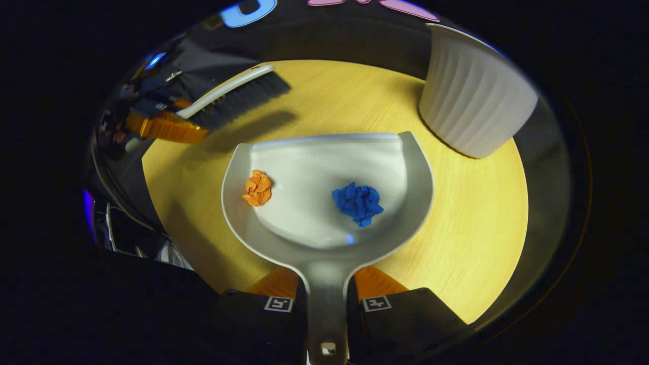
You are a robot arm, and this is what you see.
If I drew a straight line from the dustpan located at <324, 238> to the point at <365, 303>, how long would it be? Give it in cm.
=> 9.7
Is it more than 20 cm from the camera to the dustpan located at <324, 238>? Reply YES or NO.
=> NO
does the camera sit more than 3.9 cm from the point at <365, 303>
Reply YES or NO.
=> YES
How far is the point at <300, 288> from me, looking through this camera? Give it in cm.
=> 9.1
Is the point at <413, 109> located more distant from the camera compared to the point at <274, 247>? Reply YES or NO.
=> YES
